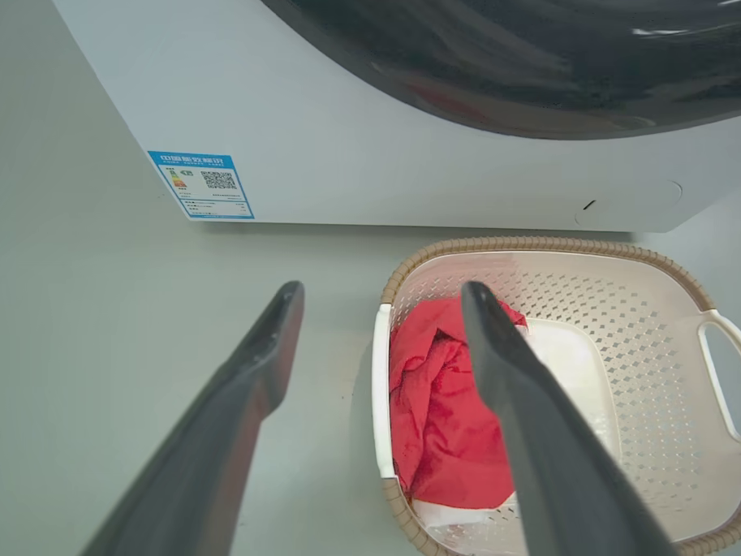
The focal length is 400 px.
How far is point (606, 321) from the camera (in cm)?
41.4
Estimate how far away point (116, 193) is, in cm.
46.4
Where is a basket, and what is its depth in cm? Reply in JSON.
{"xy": [601, 290], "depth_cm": 39.3}
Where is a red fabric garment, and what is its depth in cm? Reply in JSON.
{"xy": [446, 435], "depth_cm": 29.5}
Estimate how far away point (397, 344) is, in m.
0.334
